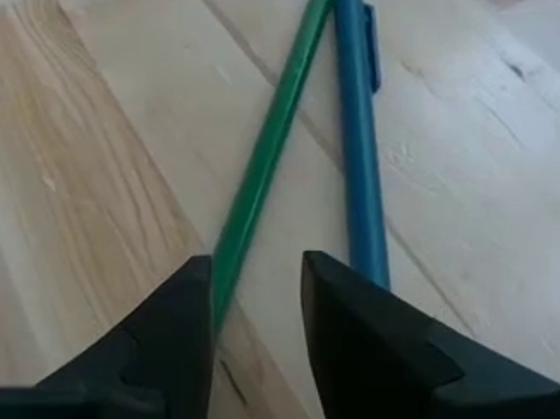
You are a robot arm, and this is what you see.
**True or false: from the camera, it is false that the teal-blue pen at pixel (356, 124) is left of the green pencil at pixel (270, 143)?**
True.

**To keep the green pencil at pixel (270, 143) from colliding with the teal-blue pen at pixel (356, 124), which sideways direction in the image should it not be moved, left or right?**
Right.

